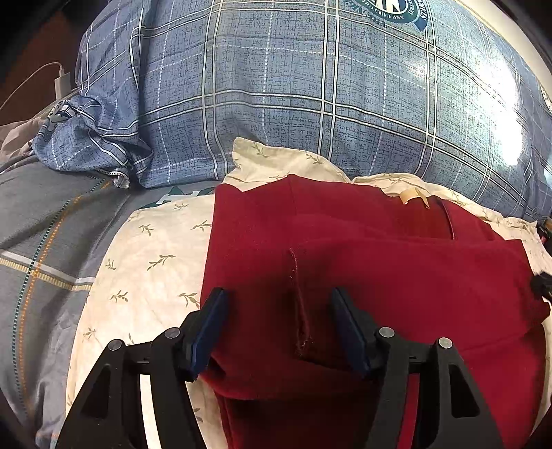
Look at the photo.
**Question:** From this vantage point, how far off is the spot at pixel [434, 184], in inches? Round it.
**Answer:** around 10 in

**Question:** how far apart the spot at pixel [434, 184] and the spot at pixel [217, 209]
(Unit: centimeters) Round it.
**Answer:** around 31 cm

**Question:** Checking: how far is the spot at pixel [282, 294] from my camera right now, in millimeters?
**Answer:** around 115 mm

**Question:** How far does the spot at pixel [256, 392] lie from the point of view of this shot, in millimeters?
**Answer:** around 84 mm

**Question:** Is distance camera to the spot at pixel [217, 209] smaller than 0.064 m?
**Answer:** nope

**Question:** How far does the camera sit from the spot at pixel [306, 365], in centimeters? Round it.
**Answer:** around 9 cm

